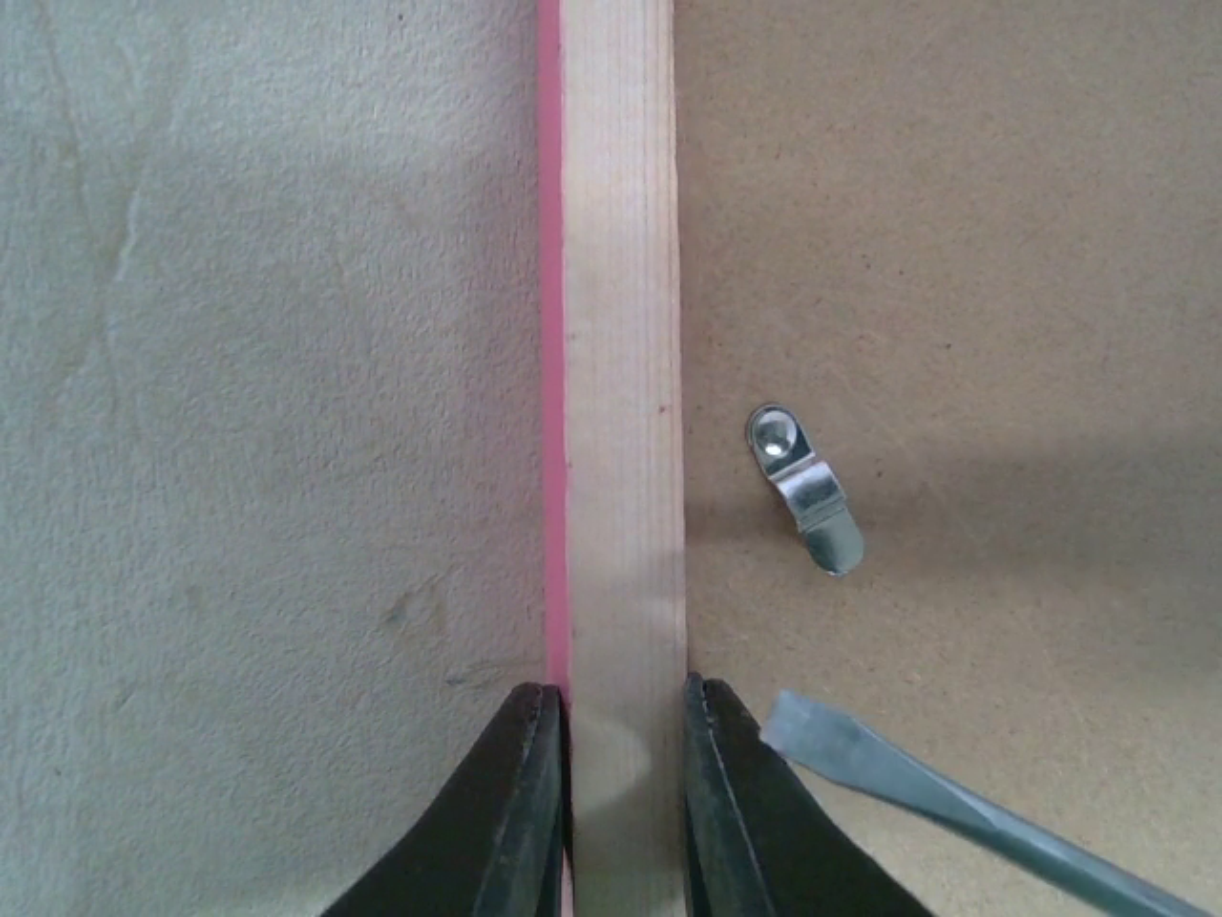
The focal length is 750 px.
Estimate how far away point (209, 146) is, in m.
0.093
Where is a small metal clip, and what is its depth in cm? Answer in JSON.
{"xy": [804, 478], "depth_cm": 10.0}
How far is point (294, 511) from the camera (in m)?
0.096
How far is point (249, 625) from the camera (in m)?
0.095
